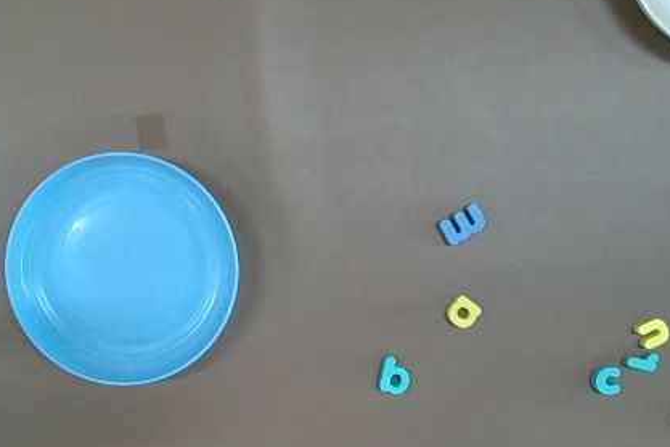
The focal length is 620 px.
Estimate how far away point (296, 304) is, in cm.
55.0
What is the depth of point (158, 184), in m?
0.534
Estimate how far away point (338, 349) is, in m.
0.553
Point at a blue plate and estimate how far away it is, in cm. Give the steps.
Position in the image: (122, 258)
Edge pixels: (5, 269), (238, 269)
Size in pixels = 238 − 5 = 233 px
Actual size ≈ 19.8 cm
Distance from the camera = focal length × actual size / size in pixels = 620 × 19.8 / 233 = 52.7 cm
